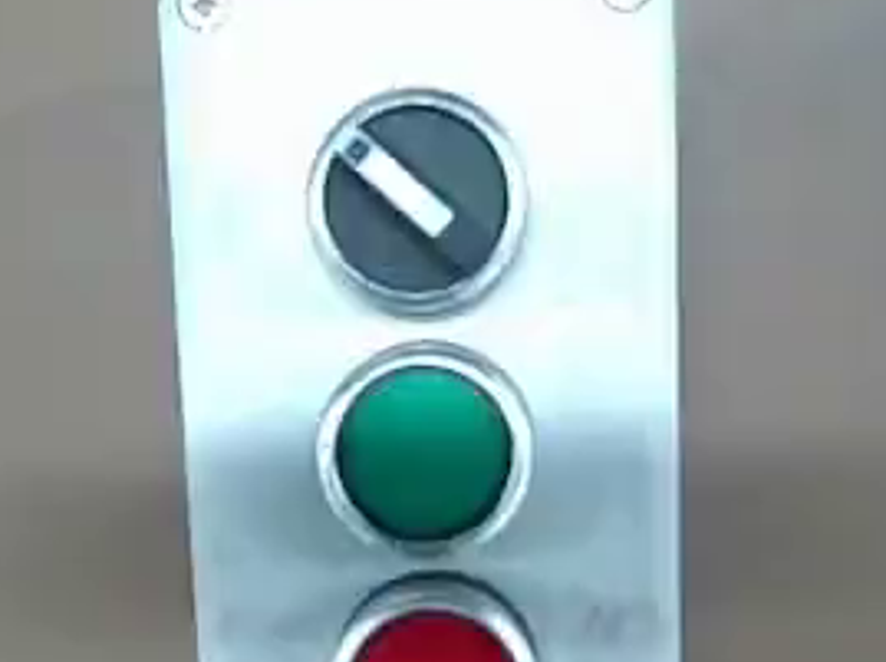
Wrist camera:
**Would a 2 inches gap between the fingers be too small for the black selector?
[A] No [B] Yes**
A

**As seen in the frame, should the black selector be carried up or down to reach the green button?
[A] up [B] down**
B

